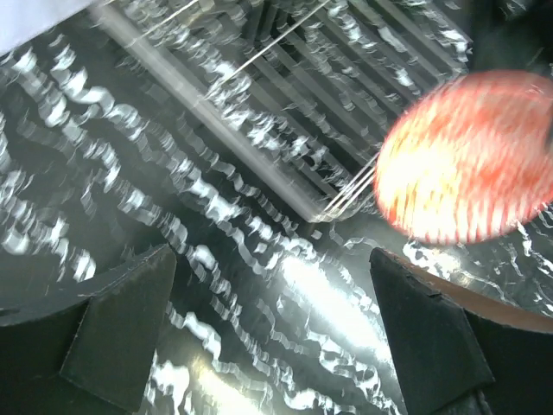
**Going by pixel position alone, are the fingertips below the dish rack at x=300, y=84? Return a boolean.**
true

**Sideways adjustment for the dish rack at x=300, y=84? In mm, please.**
right: 30

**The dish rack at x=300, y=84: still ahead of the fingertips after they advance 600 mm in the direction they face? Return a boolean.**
false

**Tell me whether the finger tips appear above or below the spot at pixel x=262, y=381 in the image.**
above

